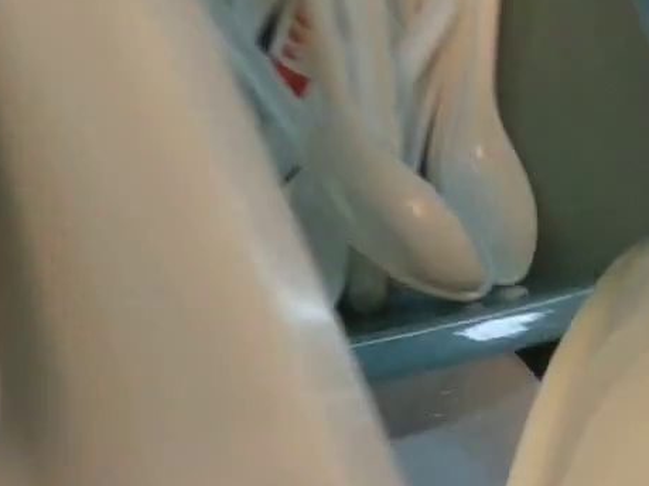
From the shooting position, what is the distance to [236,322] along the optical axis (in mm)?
304

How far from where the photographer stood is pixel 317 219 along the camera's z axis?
1.547 ft

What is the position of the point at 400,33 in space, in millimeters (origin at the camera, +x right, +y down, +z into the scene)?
(28, -80, 516)

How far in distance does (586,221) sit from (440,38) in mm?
90

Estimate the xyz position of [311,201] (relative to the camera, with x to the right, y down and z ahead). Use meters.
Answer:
(-0.005, -0.015, 0.470)

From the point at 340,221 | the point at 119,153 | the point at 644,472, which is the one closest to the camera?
the point at 644,472

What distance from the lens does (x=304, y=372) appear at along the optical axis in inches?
12.04

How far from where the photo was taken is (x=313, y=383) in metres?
0.306

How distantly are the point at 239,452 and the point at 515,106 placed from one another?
10.25 inches

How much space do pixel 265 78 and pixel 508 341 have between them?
0.133m

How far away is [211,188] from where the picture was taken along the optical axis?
310mm

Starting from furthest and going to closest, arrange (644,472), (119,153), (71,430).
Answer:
1. (71,430)
2. (119,153)
3. (644,472)

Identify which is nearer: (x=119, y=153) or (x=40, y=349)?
(x=119, y=153)

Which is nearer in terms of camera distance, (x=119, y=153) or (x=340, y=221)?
(x=119, y=153)

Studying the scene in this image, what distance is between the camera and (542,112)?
52.5 centimetres

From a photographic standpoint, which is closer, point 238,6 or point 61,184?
point 61,184

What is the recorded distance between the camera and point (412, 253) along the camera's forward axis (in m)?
0.463

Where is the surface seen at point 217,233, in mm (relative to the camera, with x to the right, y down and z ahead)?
(-25, -2, 307)

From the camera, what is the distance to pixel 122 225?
32.6cm

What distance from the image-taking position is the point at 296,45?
0.479 meters

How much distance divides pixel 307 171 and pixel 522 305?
93mm

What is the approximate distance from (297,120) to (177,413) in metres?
0.167
